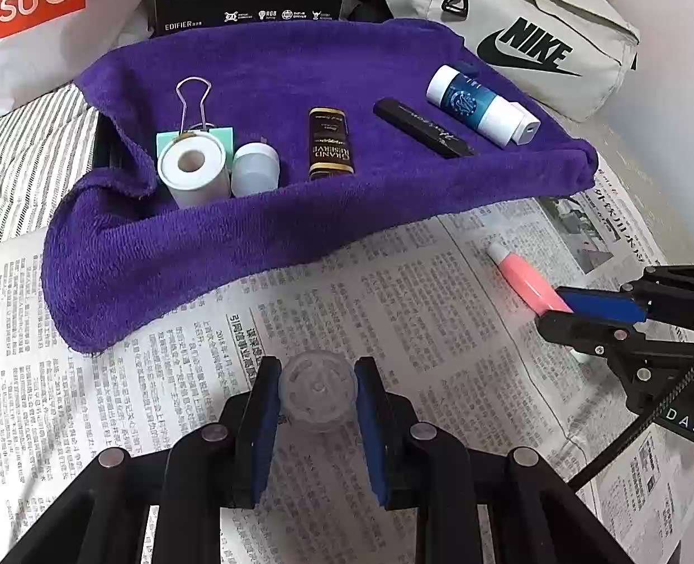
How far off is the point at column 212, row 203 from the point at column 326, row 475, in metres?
The distance is about 0.106 m.
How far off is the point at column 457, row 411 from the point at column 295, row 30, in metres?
The distance is about 0.298 m.
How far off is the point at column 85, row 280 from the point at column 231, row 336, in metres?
The distance is about 0.062 m.
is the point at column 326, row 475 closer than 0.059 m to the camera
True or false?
False
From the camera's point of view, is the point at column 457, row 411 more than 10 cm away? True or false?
True
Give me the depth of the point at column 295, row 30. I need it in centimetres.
That's 23.2 cm.
